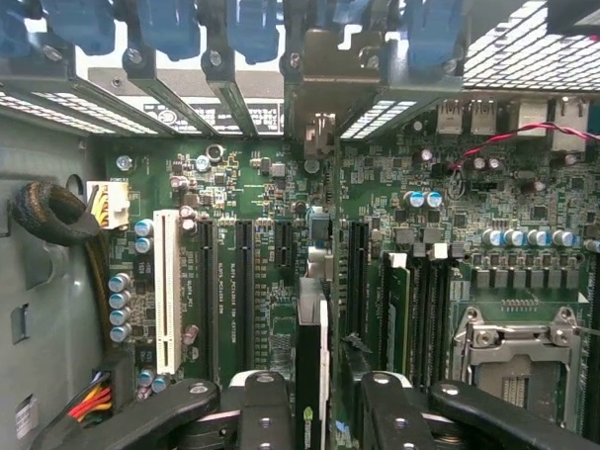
Camera-to-point [438, 28] range? Use a full sentence. -> The range from the camera to point [438, 28] is 8.8 centimeters.
hey which is further back, point [478, 131] or the gpu at [311, 342]
Use a full sentence. -> Of the pair point [478, 131] and the gpu at [311, 342], the one farther out is point [478, 131].
Given point [252, 183] and point [203, 429], return the one farther from the camera. Use a full sentence. -> Looking at point [252, 183] and point [203, 429], the one further back is point [252, 183].
